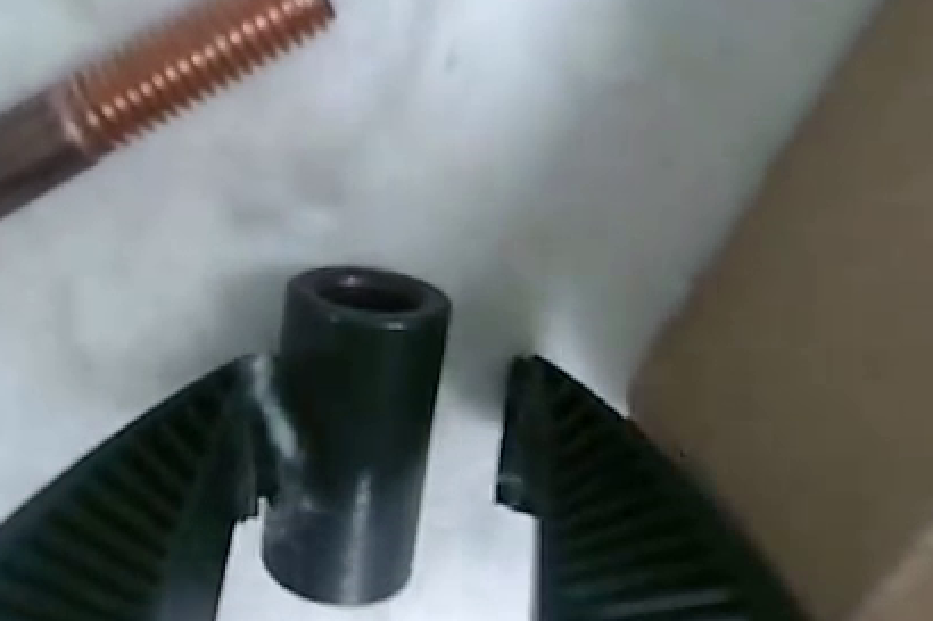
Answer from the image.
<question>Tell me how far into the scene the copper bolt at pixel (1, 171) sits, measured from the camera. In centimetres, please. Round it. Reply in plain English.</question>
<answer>By my estimate, the copper bolt at pixel (1, 171) is 12 cm from the camera.</answer>
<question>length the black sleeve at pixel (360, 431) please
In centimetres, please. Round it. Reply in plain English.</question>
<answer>Measured end to end, the black sleeve at pixel (360, 431) is approximately 4 cm.</answer>
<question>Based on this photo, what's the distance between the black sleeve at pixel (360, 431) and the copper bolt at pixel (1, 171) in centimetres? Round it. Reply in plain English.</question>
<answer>Measured in 3D, the distance from the black sleeve at pixel (360, 431) to the copper bolt at pixel (1, 171) is 5 cm.</answer>
